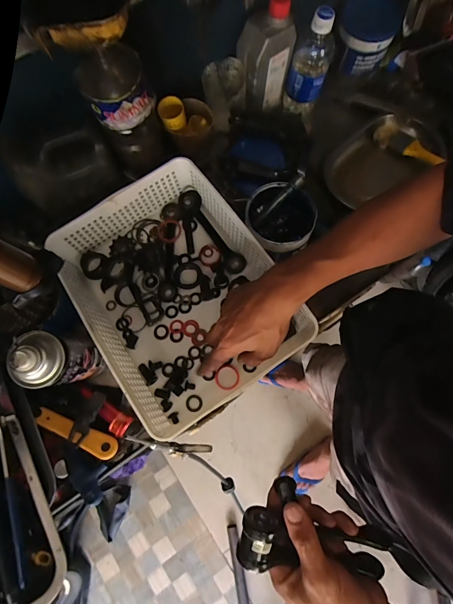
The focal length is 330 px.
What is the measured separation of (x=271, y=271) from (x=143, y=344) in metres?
0.232

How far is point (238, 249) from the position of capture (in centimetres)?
51.6

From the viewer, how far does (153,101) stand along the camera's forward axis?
0.408 m

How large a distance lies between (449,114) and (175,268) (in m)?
0.574

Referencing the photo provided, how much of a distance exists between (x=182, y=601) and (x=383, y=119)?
1.518m

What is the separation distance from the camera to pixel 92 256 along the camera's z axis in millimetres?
530

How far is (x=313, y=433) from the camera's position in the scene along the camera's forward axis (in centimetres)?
128.8

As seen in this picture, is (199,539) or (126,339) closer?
(126,339)

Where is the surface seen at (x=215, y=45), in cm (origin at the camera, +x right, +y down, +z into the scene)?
(-1.7, -39.4, 51.1)

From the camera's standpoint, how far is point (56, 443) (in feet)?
1.535

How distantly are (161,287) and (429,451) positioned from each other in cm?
38.9

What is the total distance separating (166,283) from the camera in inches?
20.28

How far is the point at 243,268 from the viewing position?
1.687 ft

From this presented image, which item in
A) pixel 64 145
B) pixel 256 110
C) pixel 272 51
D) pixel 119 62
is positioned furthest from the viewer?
pixel 256 110

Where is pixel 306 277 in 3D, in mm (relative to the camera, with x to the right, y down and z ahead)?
(88, -27, 363)

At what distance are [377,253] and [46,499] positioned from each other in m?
0.483

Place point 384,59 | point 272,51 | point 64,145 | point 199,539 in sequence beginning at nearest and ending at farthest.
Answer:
point 64,145 < point 272,51 < point 384,59 < point 199,539

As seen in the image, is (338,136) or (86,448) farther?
(338,136)

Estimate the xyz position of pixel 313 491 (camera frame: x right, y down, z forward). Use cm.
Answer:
(31.6, 69.1, 121.3)

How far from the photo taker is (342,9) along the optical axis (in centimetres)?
59.5

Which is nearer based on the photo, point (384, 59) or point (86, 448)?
point (86, 448)

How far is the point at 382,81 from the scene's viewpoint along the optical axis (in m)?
0.634

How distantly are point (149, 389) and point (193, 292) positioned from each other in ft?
0.515
